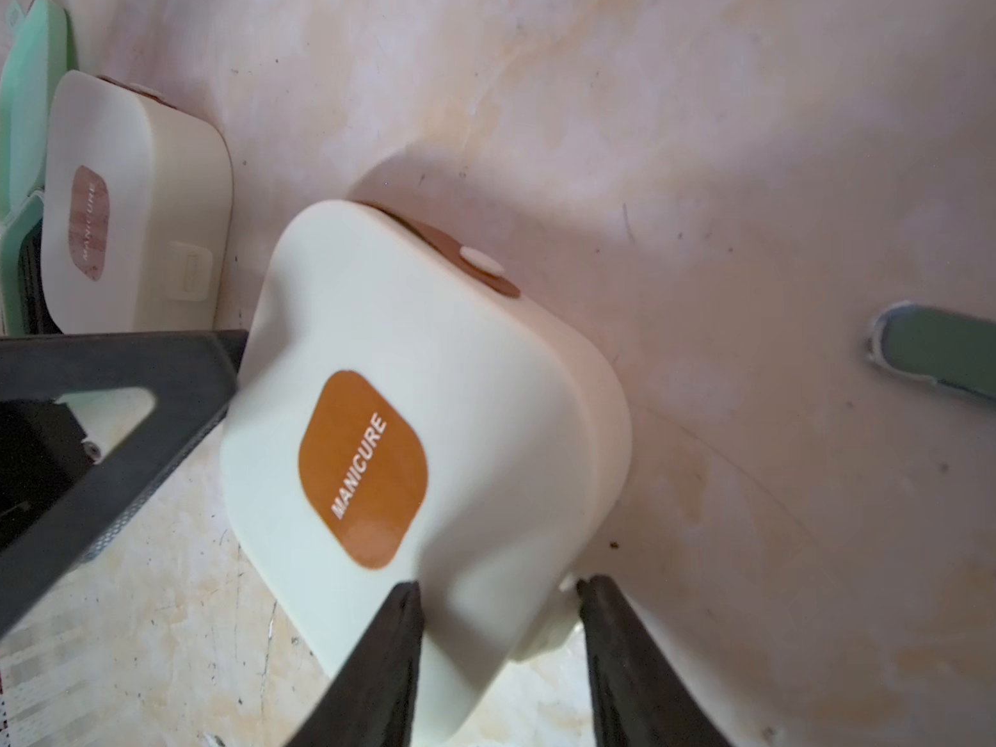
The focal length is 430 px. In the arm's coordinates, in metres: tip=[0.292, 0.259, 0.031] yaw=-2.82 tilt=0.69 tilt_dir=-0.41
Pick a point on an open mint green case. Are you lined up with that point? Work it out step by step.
Open mint green case: at (22, 128)
Going straight down, the gripper lands at: (498, 618)
Gap right in the image: about -0.365 m
Gap up in the image: about 0.194 m
Image right, in the arm's axes = (cos(yaw), sin(yaw)) = (cos(-2.82), sin(-2.82)) = (-0.949, -0.316)
Image up, in the arm's axes = (-sin(yaw), cos(yaw)) = (0.316, -0.949)
Move = gap right * image right + gap up * image up = -0.365 * (-0.949, -0.316) + 0.194 * (0.316, -0.949) = (0.408, -0.069) m
New position = tip + move = (0.292, 0.259) + (0.408, -0.069) = (0.700, 0.190) m
Length of the move = sqrt(0.408^2 + (-0.069)^2) = 0.414 m
Lined up (within 0.02 m)? 0.414 >= 0.02, so no
